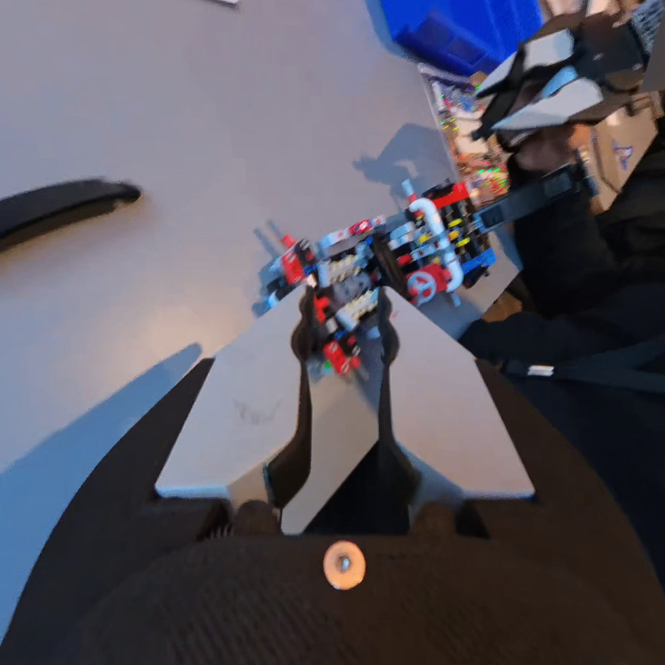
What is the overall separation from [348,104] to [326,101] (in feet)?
0.095

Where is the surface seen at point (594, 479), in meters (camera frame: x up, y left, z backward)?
(-0.027, -0.049, -0.064)

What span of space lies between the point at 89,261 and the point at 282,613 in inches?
7.63

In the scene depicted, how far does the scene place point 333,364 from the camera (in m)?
0.236

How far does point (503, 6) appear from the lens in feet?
1.500

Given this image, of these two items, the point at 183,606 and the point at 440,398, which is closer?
the point at 183,606

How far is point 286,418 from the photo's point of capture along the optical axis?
78 mm

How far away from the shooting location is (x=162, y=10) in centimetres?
22.9

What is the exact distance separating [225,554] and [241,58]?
1.056 feet

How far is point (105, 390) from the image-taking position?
0.179 metres

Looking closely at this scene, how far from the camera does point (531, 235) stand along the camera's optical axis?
1.522 ft

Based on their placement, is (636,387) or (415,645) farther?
(636,387)

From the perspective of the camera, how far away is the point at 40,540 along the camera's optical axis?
6.15 inches

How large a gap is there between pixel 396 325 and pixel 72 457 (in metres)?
0.162

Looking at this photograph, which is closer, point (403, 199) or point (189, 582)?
point (189, 582)

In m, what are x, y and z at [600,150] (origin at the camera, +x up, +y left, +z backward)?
(0.321, -0.475, -0.583)

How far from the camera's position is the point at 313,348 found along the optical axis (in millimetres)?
241
